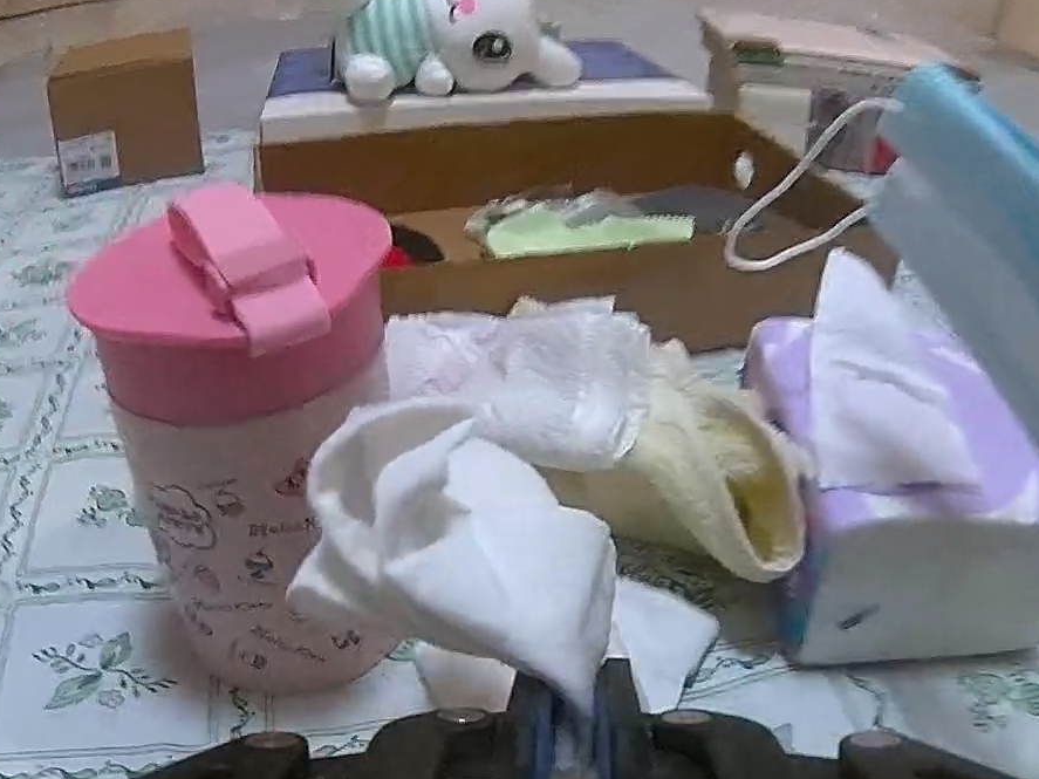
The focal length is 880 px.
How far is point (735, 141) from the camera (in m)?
0.592
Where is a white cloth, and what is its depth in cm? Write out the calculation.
Location: (443, 542)
Opposite edges: (307, 483), (614, 589)
Size in pixels = √((614 − 307)² + (589 − 483)²) = 325 px
Actual size ≈ 5.9 cm
Distance from the camera = focal length × actual size ÷ size in pixels = 880 × 5.9 ÷ 325 = 16.0 cm
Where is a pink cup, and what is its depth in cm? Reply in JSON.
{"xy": [236, 321], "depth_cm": 19.0}
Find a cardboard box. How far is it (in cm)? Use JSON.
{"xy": [124, 109], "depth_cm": 57.7}
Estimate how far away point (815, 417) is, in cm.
28.8
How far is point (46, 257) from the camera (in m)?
0.507
